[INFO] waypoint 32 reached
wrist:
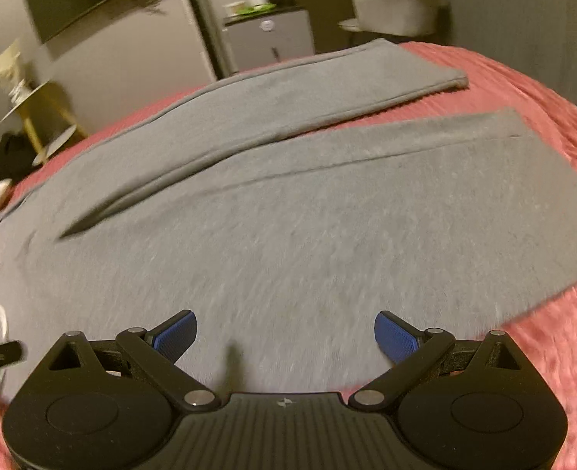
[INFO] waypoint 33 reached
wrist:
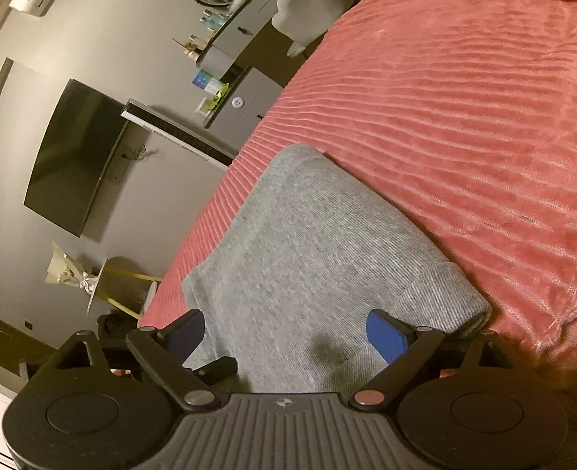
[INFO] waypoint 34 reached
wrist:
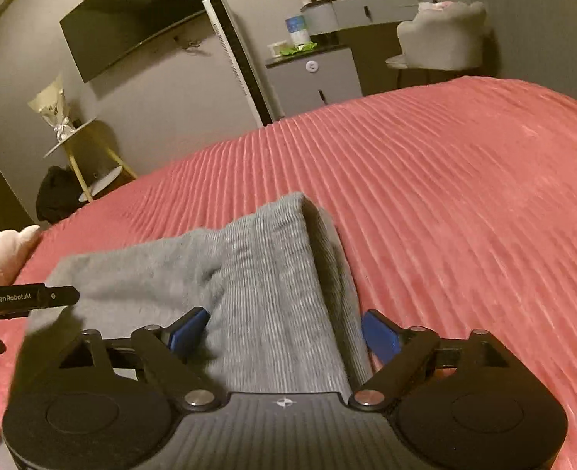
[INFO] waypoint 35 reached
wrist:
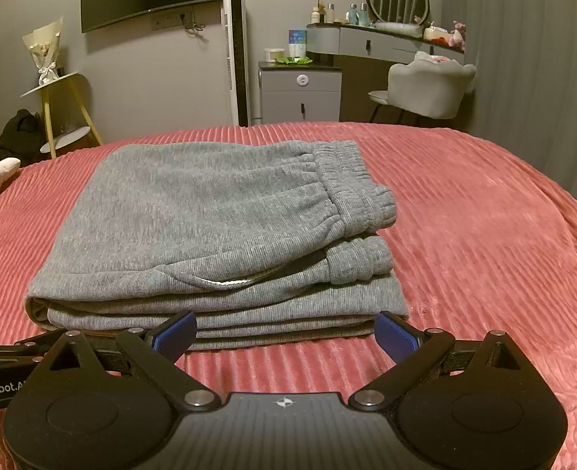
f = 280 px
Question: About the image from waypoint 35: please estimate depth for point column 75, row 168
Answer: Roughly 47.4cm.

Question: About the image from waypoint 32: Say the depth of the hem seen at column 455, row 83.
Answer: I'd estimate 34.6cm.

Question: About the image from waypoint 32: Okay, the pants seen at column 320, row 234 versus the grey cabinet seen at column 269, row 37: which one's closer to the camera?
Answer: The pants is nearer the lens.

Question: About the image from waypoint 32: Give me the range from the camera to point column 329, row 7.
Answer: The camera is 114.7cm from point column 329, row 7.

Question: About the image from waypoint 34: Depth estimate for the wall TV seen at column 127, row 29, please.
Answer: About 120.6cm.

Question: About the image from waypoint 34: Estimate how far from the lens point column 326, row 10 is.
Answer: 103.4cm.

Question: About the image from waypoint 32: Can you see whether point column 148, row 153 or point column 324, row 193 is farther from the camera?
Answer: Farther: point column 148, row 153

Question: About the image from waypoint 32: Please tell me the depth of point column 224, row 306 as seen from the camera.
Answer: It's about 19.4cm away.

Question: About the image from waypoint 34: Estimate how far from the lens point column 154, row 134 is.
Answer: About 175.0cm from the camera.

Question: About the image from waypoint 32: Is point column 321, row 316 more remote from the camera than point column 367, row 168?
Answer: No.

